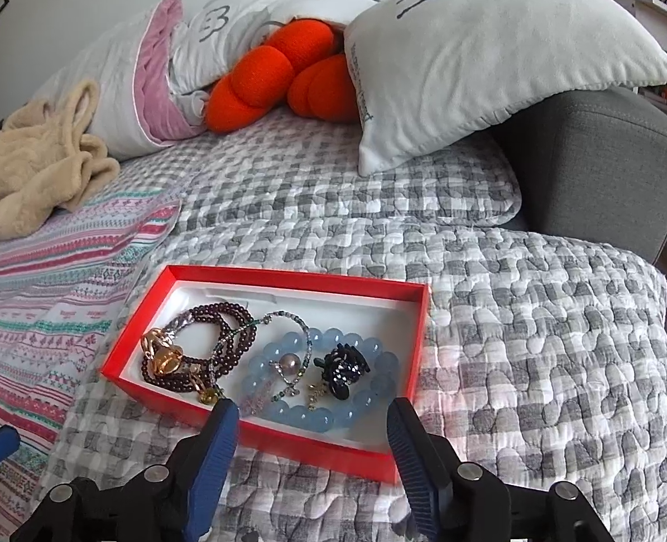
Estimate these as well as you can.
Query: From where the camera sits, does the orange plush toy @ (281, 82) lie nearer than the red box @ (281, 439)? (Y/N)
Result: N
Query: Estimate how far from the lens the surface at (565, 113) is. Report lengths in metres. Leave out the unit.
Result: 0.234
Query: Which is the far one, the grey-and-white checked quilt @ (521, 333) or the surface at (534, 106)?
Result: surface at (534, 106)
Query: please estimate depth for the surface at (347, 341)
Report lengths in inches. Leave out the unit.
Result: 6.9
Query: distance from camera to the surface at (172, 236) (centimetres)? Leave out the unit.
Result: 41.2
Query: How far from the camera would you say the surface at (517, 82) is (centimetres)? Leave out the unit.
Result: 25.9
